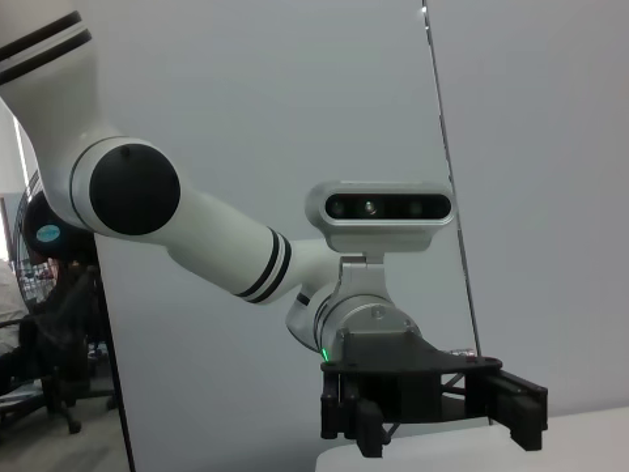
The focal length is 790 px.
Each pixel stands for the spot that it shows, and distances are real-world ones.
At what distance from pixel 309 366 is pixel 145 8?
430 mm

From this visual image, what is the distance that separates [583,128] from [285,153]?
0.31 metres

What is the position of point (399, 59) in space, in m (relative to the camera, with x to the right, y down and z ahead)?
(0.089, -0.186, 0.830)

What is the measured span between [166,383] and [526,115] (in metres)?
0.49

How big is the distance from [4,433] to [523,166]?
322.9cm

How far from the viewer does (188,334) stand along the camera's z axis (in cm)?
89.1

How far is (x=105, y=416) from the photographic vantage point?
3.49 metres

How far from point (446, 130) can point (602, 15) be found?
19.4cm

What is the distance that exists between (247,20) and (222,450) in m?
0.48

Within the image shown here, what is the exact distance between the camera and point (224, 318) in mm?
887

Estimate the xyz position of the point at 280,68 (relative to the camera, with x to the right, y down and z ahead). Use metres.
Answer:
(-0.036, -0.179, 0.841)

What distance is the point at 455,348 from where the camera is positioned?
0.88 m

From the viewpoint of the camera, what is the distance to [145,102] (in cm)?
85.6

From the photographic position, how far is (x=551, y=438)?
82.0cm

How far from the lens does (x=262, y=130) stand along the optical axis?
2.792ft

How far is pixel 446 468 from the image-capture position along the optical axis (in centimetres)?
78.7

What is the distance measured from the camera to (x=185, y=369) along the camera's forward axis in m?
0.90

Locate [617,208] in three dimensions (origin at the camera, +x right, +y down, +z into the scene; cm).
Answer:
(31.8, -2.9, 83.9)
